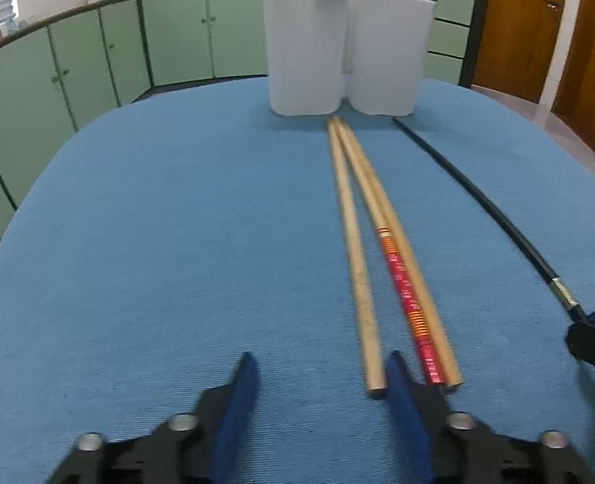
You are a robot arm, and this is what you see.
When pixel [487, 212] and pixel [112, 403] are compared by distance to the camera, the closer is pixel [112, 403].
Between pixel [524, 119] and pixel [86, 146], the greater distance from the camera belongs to pixel [524, 119].
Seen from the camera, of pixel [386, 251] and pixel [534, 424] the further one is pixel [386, 251].
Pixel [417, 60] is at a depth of 236mm.
